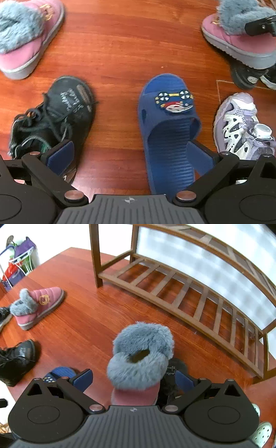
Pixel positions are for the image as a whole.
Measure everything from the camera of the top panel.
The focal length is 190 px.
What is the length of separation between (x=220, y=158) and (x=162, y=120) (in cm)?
13.2

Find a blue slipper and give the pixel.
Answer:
[167, 122]

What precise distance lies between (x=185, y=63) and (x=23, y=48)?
0.28 metres

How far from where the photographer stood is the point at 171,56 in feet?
1.10

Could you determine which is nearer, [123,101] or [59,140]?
[59,140]

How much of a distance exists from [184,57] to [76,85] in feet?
0.67

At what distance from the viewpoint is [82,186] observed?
0.799 ft

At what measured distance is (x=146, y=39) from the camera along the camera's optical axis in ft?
1.12

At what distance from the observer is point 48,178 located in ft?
0.25

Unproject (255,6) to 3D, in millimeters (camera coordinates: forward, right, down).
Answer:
(227, 194, -163)

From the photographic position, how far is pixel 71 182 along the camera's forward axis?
0.24 metres

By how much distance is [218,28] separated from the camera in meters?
0.29

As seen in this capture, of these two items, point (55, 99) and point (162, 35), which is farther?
point (162, 35)

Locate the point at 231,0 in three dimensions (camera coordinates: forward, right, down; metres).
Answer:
(0.240, 0.153, -0.175)

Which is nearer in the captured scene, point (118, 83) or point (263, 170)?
point (263, 170)

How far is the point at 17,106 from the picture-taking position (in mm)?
261

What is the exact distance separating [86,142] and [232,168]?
0.22 m

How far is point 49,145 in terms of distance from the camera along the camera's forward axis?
6.92 inches
